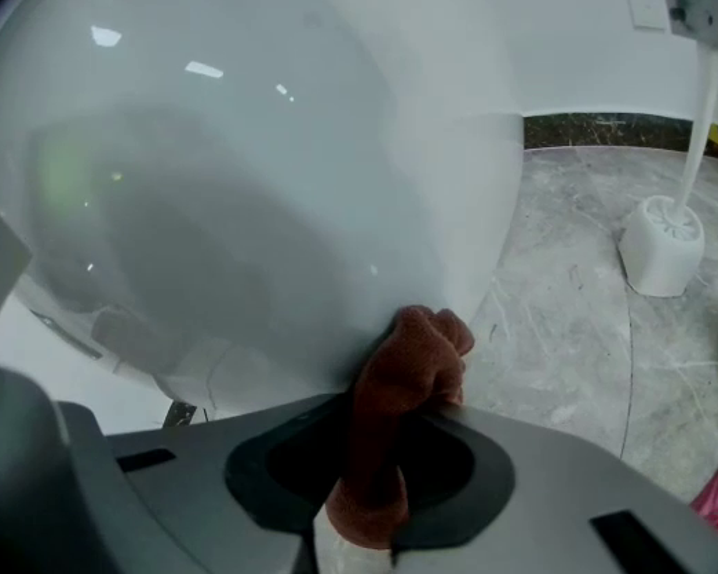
### If you measured from the camera, would pixel (514, 370) or the rust-brown terry cloth seen at (405, 362) be closer?
It looks like the rust-brown terry cloth seen at (405, 362) is nearer.

### Let me know whether pixel (524, 236) is farther from the camera than 0.2 metres.
Yes

### What's the camera depth reading for pixel (556, 397)?
Looks like 0.164 metres.

### Depth of pixel (323, 404) from the viewer?
About 0.085 metres.

